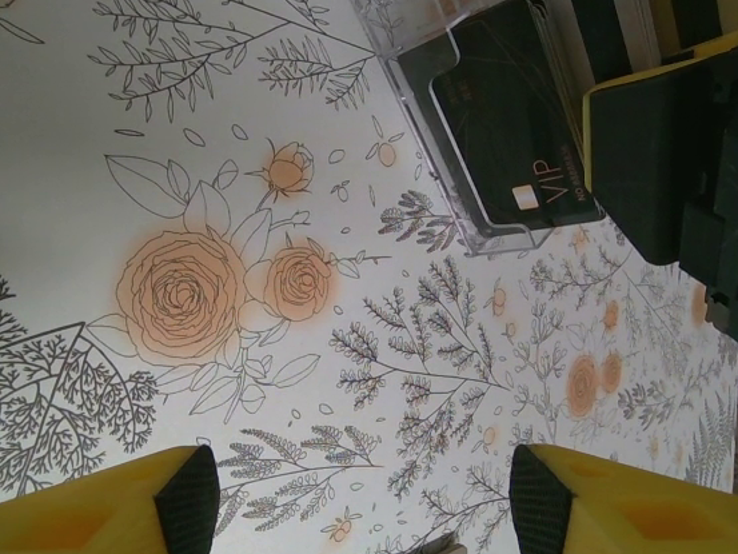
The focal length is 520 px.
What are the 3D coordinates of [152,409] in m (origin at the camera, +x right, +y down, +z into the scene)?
(-0.064, 0.039, 0.150)

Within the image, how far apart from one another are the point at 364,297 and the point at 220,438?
0.074m

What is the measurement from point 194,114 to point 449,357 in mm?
149

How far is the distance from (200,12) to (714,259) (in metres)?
0.158

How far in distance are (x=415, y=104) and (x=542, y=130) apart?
0.056m

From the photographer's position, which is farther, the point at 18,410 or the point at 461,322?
the point at 461,322

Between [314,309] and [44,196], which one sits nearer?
[44,196]

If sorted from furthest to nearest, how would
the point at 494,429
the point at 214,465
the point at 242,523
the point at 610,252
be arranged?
1. the point at 610,252
2. the point at 494,429
3. the point at 242,523
4. the point at 214,465

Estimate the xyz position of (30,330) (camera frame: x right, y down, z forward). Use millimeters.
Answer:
(-86, 14, 129)

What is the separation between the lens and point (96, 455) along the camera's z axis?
0.140m

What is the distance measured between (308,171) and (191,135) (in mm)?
44

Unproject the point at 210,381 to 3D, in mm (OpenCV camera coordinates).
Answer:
(-50, 33, 162)

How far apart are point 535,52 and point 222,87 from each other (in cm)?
10.7

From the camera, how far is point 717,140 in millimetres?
139

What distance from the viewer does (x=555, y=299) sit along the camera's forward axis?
30.0cm

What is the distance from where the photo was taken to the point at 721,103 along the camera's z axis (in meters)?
0.129

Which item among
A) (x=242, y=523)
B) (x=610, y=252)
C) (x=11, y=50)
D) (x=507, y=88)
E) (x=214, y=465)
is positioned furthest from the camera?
(x=610, y=252)

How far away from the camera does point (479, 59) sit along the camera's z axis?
0.193m

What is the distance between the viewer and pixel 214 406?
0.163 m

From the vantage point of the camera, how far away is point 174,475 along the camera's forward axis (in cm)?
7.6

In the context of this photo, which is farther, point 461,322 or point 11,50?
point 461,322

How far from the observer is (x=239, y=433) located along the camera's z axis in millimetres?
169

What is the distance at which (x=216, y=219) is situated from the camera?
0.162m
